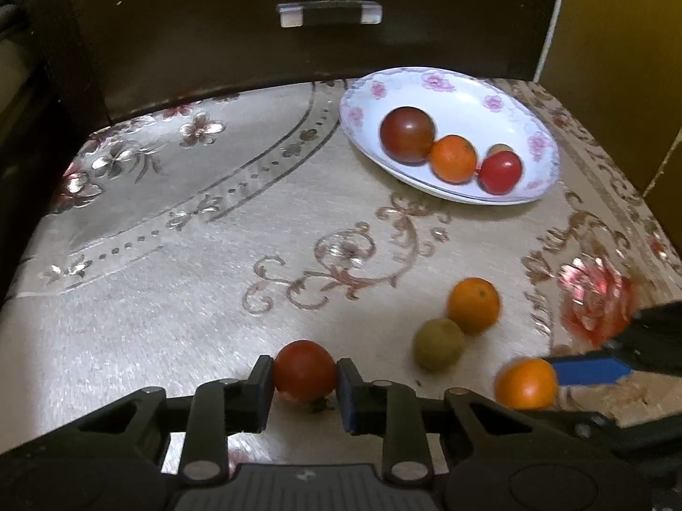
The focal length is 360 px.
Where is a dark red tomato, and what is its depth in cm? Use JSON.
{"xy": [302, 370], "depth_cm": 13.8}
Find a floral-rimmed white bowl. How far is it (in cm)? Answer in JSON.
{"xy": [466, 106], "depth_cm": 27.4}
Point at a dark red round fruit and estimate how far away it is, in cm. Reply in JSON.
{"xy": [408, 130], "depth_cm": 21.7}
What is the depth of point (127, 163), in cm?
26.2
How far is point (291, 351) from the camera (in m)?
0.144
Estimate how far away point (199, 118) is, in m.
0.283
